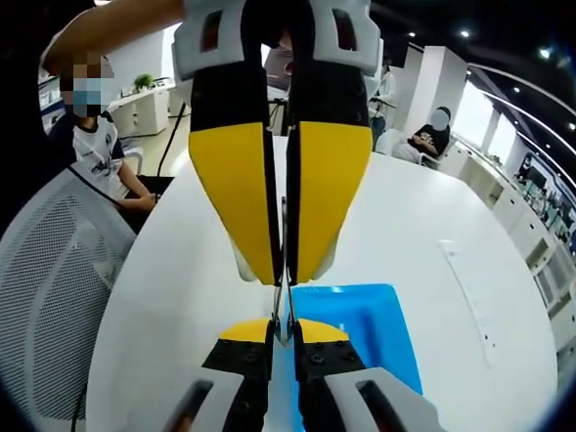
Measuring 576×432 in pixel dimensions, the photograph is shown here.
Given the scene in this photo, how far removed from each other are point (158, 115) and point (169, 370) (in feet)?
11.208

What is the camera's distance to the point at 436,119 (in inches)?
62.18

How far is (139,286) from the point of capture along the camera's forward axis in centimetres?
20.4

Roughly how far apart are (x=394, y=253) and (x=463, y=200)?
546mm

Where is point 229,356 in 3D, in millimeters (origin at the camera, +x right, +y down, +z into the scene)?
(-23, 53, 64)

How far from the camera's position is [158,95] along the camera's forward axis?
2274 millimetres

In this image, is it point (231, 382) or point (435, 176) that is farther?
point (435, 176)

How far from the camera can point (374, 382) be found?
0.155 ft

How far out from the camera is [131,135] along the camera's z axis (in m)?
2.537

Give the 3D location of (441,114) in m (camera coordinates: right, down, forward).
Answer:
(1.581, -1.074, 1.511)

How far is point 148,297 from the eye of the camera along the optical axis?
19.7 cm

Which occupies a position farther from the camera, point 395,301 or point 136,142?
point 136,142

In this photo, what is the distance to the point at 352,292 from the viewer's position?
200 mm

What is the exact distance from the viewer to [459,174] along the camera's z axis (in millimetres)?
2173

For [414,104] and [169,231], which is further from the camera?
[414,104]

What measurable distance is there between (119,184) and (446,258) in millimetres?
1058

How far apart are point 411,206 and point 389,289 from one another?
32.8 centimetres

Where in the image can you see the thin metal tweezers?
(283, 281)
